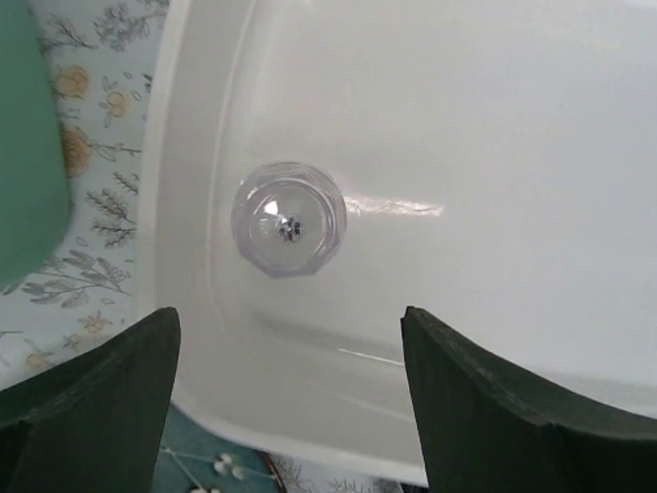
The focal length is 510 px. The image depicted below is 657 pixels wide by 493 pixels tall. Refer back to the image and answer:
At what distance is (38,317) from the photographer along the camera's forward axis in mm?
285

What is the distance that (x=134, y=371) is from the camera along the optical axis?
105 millimetres

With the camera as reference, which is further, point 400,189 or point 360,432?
point 400,189

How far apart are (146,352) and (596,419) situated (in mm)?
89

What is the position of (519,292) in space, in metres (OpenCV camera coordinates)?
(0.109, 0.027, 0.301)

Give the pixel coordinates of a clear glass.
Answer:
(288, 218)

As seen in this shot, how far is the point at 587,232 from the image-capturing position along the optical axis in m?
0.30

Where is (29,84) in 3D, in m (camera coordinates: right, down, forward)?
(-0.144, -0.078, 0.236)

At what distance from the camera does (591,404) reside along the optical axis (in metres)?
0.08

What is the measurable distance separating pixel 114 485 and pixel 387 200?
0.727 feet

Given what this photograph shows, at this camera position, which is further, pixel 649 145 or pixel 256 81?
pixel 649 145

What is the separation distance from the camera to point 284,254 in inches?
8.72

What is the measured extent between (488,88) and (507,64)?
1.6 cm

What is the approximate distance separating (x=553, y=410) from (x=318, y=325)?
22.2cm

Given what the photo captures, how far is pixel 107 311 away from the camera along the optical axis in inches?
11.33

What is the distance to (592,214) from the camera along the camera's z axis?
11.74 inches

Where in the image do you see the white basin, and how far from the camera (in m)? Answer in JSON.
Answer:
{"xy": [503, 131], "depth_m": 0.290}

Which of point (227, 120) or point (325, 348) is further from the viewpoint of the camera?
point (325, 348)

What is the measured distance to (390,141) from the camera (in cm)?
28.6
